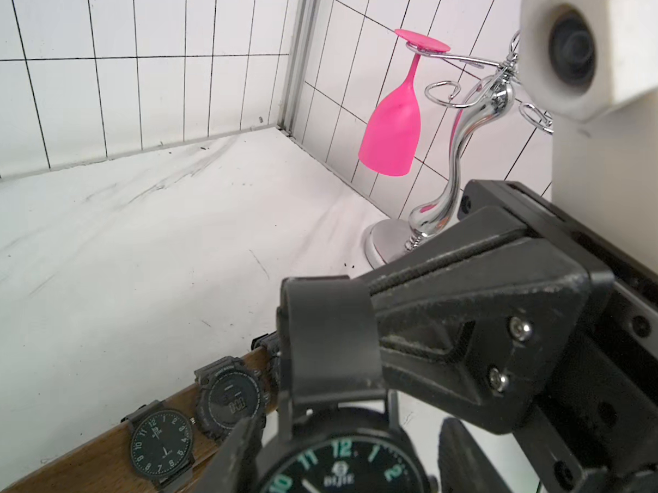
[INFO] alignment offset from the gripper's centerline to the round-faced watch at (162,445): 117 millimetres left, 144 millimetres down
[INFO] TCP correction for the stand at (73,492): 158 millimetres left, 142 millimetres down
[INFO] fingertip approach offset of the stand at (73,492): 65 millimetres
[INFO] gripper approach distance the round-faced watch at (162,445): 93 millimetres
